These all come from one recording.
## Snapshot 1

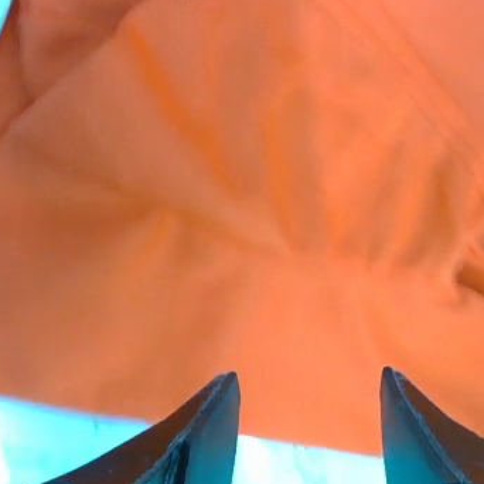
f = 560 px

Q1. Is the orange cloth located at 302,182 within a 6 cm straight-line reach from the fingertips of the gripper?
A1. no

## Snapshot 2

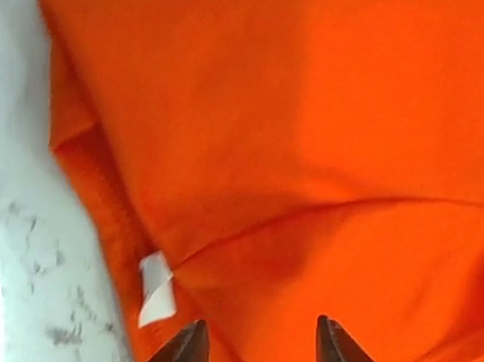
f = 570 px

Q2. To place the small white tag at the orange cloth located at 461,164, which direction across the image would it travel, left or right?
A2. right

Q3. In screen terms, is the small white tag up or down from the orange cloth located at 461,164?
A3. down

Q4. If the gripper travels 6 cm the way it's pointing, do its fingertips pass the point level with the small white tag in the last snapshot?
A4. yes

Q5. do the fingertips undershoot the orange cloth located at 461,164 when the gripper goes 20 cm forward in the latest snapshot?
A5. no

